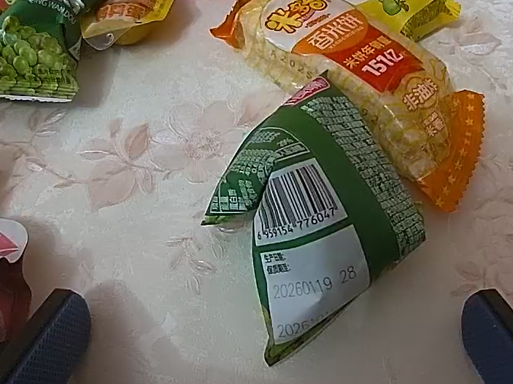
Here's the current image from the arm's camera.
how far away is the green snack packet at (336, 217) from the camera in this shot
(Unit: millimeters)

It's roughly 96 mm from the lens.

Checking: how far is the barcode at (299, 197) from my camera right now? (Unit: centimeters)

Roughly 9.6 cm from the viewpoint.

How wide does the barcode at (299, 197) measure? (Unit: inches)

0.7 in wide.

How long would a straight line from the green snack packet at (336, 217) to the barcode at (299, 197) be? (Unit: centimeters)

roughly 0.9 cm

